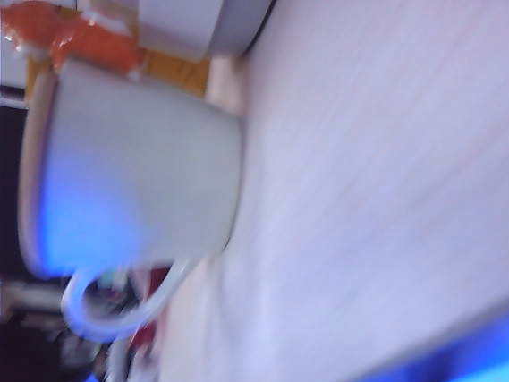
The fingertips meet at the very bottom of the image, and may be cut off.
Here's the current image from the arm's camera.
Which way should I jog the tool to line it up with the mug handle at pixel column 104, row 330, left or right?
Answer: Left
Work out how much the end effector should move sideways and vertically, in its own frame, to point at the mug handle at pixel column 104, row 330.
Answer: 0.088 m left, then 0.078 m down
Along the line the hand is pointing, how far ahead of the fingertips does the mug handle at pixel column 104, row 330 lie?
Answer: Around 0.082 m
